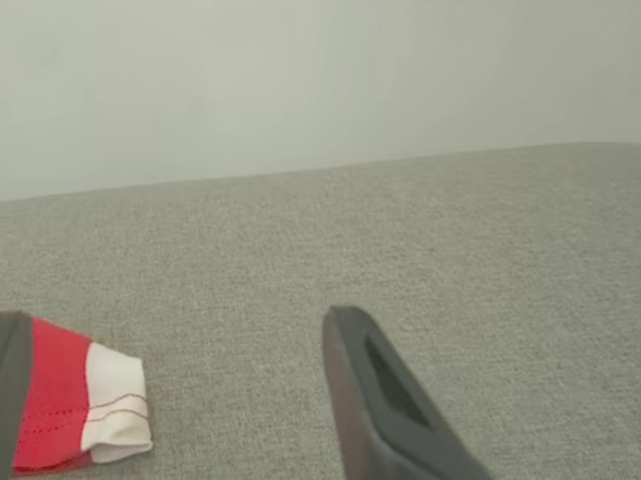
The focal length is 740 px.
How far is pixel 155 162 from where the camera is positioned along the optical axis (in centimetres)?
60.2

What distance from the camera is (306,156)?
62.4cm

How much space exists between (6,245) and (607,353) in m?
0.274

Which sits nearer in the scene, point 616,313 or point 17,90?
point 616,313

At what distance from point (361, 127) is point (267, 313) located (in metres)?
0.355

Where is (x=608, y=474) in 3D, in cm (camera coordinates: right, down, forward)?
(8.6, 7.1, 22.7)

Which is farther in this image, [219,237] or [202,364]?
[219,237]

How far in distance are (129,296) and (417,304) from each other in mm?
119

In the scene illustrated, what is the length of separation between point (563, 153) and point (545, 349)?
24.3cm

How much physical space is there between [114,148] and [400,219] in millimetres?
304

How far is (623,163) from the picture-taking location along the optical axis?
1.538 feet

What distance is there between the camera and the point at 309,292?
308 mm

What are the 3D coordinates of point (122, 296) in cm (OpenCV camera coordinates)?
(-8.4, 2.4, 30.4)

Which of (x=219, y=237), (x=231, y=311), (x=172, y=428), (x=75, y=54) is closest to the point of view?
(x=172, y=428)

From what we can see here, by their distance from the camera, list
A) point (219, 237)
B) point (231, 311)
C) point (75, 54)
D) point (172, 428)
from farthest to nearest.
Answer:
1. point (75, 54)
2. point (219, 237)
3. point (231, 311)
4. point (172, 428)

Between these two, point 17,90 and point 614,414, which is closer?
point 614,414

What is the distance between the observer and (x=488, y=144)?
2.131ft

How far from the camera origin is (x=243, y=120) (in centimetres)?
60.3

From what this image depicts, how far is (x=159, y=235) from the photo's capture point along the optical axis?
359 mm

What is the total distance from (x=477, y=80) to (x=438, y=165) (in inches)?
7.22

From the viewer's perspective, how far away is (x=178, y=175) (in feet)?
2.003

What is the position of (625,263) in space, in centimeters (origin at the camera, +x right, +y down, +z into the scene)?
(13.0, 1.1, 33.9)

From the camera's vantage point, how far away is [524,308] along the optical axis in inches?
11.96
